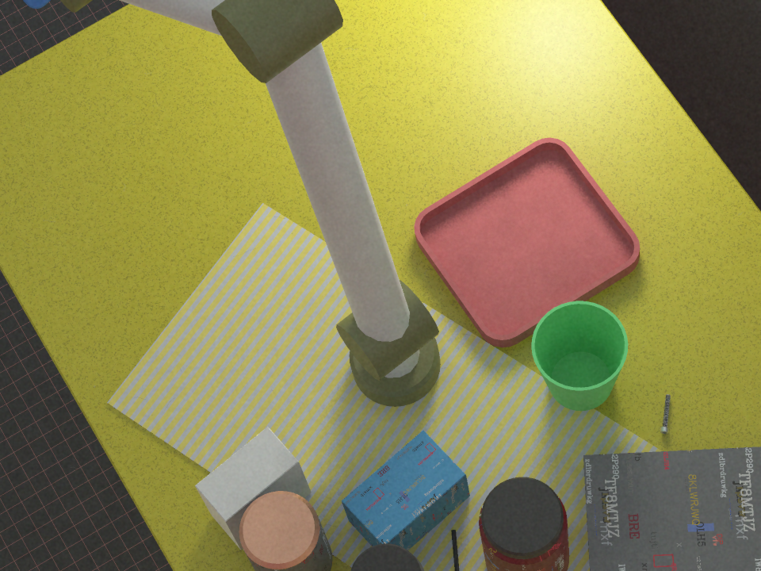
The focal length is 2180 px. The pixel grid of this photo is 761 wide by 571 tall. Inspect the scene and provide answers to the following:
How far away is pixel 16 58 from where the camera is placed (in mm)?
3257

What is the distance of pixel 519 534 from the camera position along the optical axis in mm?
1929

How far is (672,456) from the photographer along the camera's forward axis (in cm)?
206.0

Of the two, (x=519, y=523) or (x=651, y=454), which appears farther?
(x=651, y=454)

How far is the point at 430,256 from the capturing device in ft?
7.141

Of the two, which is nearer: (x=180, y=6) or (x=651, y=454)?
(x=180, y=6)

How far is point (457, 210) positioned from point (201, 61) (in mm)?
328

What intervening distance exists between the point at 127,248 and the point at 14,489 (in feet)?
2.803

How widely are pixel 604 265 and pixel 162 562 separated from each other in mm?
995

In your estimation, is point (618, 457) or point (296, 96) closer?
point (296, 96)

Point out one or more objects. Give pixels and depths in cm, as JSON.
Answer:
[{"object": "box", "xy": [407, 495], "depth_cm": 203.0}, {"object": "bolt", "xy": [666, 415], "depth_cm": 210.3}]

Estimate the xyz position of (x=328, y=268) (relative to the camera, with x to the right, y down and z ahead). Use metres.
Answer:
(-0.052, -0.017, 2.202)

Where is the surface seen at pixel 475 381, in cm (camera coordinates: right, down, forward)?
(9.3, 9.4, 213.9)

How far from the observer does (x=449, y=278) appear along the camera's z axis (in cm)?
216.5

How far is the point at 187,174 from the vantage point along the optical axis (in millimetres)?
2261

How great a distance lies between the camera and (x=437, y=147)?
224.6cm

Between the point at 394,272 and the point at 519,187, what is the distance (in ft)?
0.992

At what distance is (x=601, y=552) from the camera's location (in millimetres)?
2030
